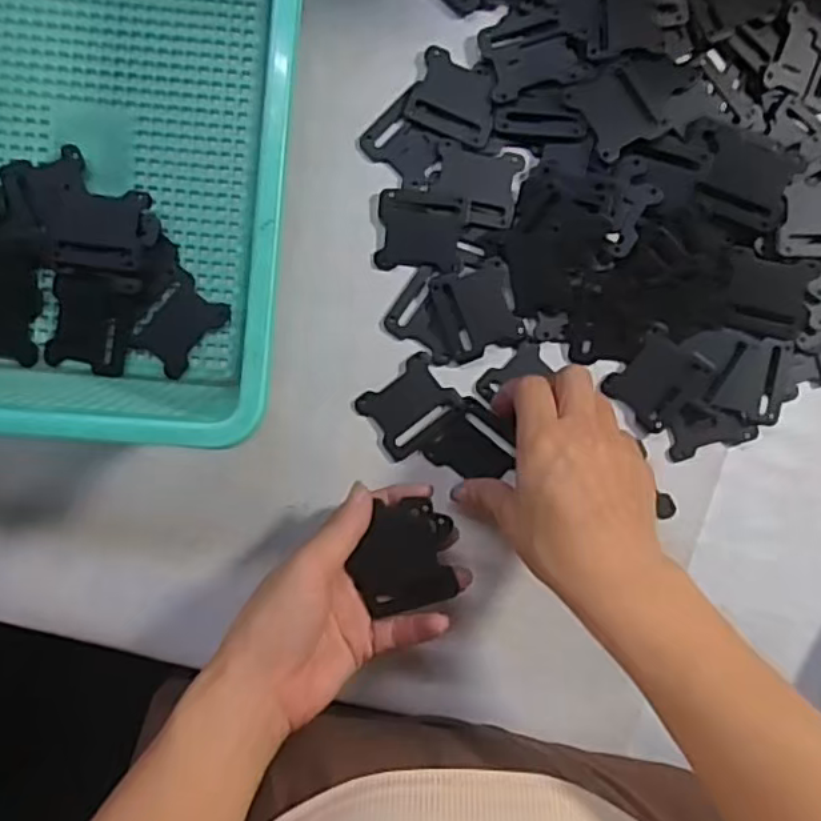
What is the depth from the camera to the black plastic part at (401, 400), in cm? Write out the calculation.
Edges: (384, 450), (458, 393)
Physical size across the line of sight ≈ 5.3 cm
Size in the image = √((458 − 384)² + (450 − 393)²) = 93 px
Focal length ≈ 750 px
Depth = focal length × physical size ÷ size in the image = 750 × 5.3 ÷ 93 = 42.7 cm
